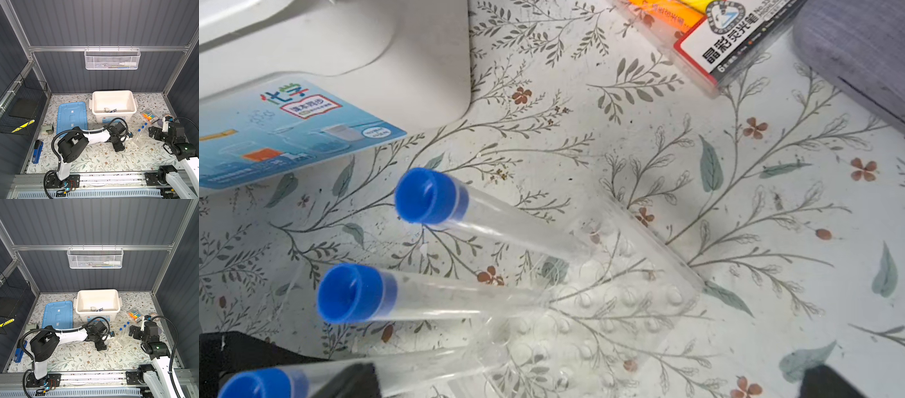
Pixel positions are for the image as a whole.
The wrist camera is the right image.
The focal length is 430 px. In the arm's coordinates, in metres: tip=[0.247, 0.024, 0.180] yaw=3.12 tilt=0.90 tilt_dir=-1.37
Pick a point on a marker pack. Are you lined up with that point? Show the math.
Marker pack: pixel (704, 0)
Spot straight below the gripper: (662, 357)
Error right in the image ≈ 0.045 m
Error up in the image ≈ 0.206 m
Image right, in the arm's axes = (cos(yaw), sin(yaw)) = (cos(3.12), sin(3.12)) = (-1.000, 0.022)
Image up, in the arm's axes = (-sin(yaw), cos(yaw)) = (-0.022, -1.000)
Move = error right × image right + error up × image up = 0.045 × (-1.000, 0.022) + 0.206 × (-0.022, -1.000) = (-0.050, -0.205) m
Goal = tip + move = (0.247, 0.024) + (-0.050, -0.205) = (0.197, -0.181) m
Length of the move = √((-0.050)² + (-0.205)²) = 0.211 m
Lined up (within 0.02 m)? 0.211 ≥ 0.02, so no
